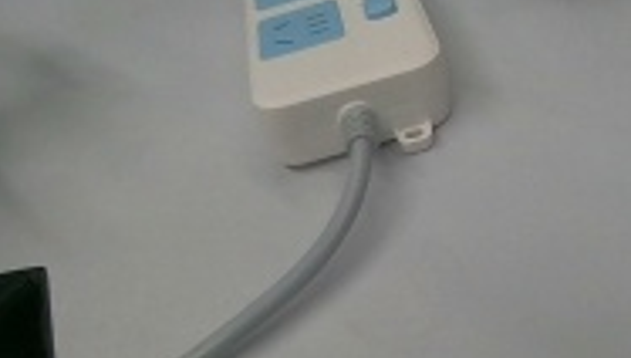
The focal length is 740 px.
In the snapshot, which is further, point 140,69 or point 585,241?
point 140,69

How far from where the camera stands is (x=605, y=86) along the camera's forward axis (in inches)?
10.07

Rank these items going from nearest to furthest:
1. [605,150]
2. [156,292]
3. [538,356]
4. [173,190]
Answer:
[538,356] → [605,150] → [156,292] → [173,190]

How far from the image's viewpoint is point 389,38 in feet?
0.876

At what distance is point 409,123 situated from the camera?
263 millimetres

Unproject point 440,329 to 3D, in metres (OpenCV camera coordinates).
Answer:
(0.036, 0.043, 0.207)

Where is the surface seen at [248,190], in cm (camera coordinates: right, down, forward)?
(-2.5, 0.5, 28.1)

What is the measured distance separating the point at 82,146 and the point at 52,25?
0.498 feet

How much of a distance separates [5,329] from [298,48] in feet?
0.681

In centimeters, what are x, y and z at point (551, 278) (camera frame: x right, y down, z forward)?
(6.8, 2.9, 20.7)

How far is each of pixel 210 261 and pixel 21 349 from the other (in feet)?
0.562

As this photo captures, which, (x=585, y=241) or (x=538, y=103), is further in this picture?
(x=538, y=103)

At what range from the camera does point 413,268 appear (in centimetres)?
22.7

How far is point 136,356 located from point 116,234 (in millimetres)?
64

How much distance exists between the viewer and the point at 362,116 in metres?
0.257

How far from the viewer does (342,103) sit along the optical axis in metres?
0.258

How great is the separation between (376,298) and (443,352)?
0.030 meters

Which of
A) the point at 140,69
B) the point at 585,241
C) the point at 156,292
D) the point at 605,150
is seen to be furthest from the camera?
the point at 140,69

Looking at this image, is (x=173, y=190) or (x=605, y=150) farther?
(x=173, y=190)

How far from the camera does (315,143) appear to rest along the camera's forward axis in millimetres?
268

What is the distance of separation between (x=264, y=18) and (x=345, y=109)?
0.070 m

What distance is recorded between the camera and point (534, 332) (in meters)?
0.197

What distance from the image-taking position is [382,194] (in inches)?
10.06
